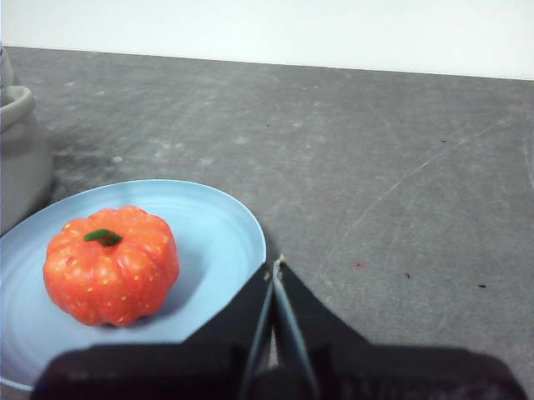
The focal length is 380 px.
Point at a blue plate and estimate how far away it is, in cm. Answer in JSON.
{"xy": [219, 237], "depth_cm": 31.3}
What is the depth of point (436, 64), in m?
0.68
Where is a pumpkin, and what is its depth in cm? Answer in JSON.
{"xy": [112, 268], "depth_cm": 21.8}
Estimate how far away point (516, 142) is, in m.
0.46
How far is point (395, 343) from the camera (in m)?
0.24
